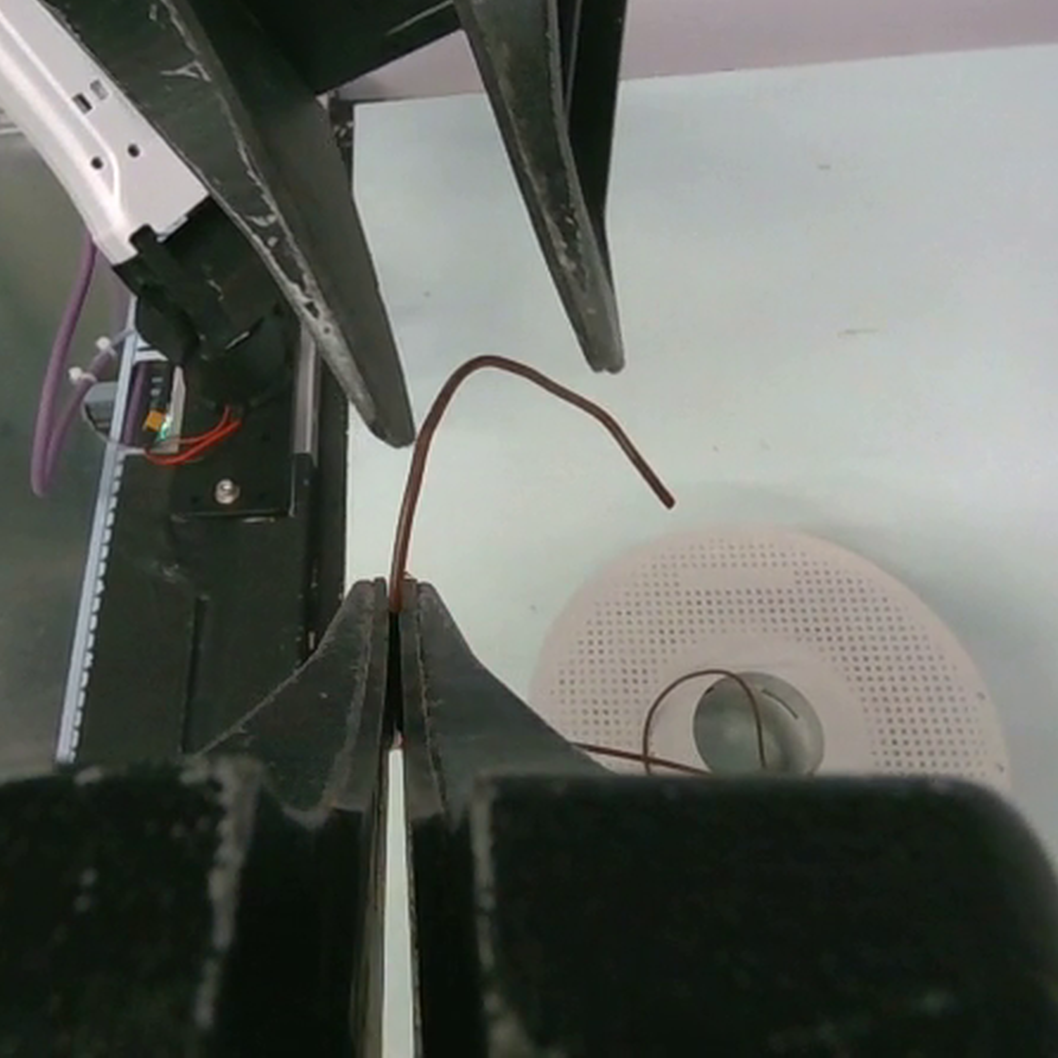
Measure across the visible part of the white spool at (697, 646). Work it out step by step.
Real size: about 18.4 cm
Endpoints: (547, 636), (973, 665)
Apparent size = sqrt((973 - 547)^2 + (665 - 636)^2) = 427 px
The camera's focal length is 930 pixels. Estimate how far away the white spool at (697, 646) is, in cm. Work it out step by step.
Depth = focal length * real size / apparent size = 930 * 18.4 / 427 = 40.1 cm
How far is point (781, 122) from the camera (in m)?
0.655
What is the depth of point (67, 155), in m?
0.431
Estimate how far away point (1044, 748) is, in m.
0.442
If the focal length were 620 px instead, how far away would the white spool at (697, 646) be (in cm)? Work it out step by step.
Depth = focal length * real size / apparent size = 620 * 18.4 / 427 = 26.7 cm
